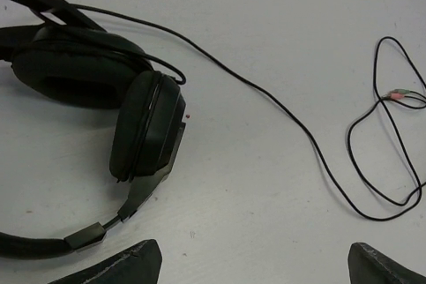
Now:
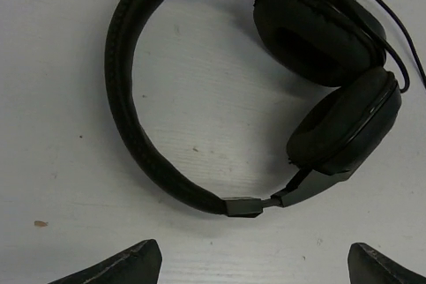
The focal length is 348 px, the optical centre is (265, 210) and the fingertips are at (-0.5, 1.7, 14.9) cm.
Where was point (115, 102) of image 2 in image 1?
out of view
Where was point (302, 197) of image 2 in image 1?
[136, 203]
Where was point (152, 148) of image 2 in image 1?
out of view
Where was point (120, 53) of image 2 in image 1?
out of view
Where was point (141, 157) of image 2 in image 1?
out of view
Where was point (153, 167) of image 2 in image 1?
out of view
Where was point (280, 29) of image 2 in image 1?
[47, 79]
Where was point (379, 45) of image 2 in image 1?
[133, 56]
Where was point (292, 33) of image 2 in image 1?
[58, 77]
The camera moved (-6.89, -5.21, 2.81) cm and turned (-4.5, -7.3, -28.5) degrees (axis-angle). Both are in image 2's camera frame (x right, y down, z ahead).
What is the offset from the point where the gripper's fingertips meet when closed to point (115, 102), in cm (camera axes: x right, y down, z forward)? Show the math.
In image 1: out of view, so can't triangulate
Estimated depth ~ 19.2 cm
Right of the camera = (x - centre x) * depth / focal length = (115 - 265) * 19.2 / 348 = -8.3 cm
Down from the camera = (y - centre y) * depth / focal length = (102 - 210) * 19.2 / 348 = -6.0 cm
From the fingertips = (right, down, depth) - fingertips = (-8.3, -6.0, 19.2) - (-0.5, 1.7, 14.9) = (-7.8, -7.7, 4.3) cm
Between the fingers? no
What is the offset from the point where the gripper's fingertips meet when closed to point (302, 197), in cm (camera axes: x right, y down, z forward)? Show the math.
In image 1: (136, 203)
Lens distortion: small
Without the rotation = (136, 203) rotated by (4.5, 7.3, 28.5) degrees = (206, 129)
Parallax in x = 206 - 302 = -96 px
Pixels from centre = 206 - 265 = -59 px
Depth = (focal length * move right - pixels from centre * move ahead) / parallax = (348 * (-6.89) - (-59) * 2.81) / (-96) = (-2397.72 - (-165.79)) / (-96) = -2231.93 / (-96) = 23.2 cm
Right of the camera = (x - centre x) * depth / focal length = (302 - 265) * 23.2 / 348 = 2.5 cm
Down from the camera = (y - centre y) * depth / focal length = (197 - 210) * 23.2 / 348 = -0.9 cm
From the fingertips = (right, down, depth) - fingertips = (2.5, -0.9, 23.2) - (-0.5, 1.7, 14.9) = (3.0, -2.6, 8.3) cm
Between the fingers? no
